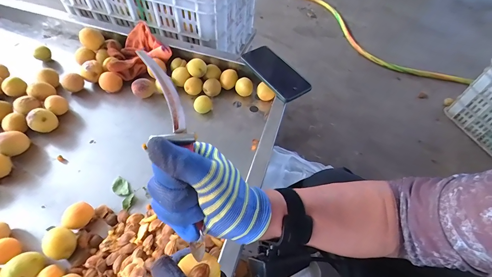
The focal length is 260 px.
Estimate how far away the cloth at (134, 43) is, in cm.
61.6
